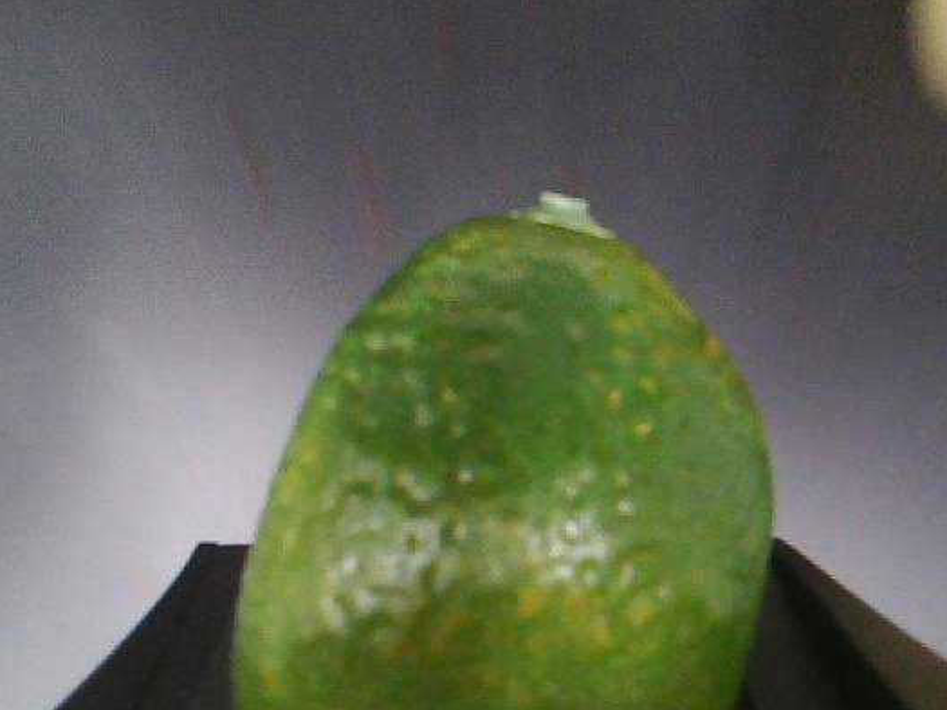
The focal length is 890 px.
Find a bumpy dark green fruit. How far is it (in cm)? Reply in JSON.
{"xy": [507, 572], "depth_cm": 7.5}
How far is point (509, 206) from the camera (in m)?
0.321
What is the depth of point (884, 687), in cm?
8.1
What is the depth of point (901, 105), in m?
0.244
